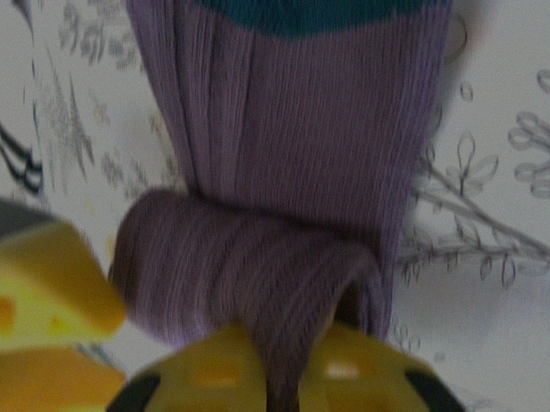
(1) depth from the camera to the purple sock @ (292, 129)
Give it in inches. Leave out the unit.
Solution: 3.4
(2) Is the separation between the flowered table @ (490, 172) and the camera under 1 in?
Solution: No
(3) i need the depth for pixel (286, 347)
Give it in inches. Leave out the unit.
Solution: 2.6
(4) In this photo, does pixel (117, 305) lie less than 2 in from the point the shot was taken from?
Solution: No
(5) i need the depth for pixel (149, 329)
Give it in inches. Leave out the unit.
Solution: 4.0
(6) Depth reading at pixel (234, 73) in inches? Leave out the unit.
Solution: 3.6
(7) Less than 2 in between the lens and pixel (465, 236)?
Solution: No
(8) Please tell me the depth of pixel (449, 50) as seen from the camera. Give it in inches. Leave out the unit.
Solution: 2.7
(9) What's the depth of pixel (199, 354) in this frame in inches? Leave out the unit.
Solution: 2.8
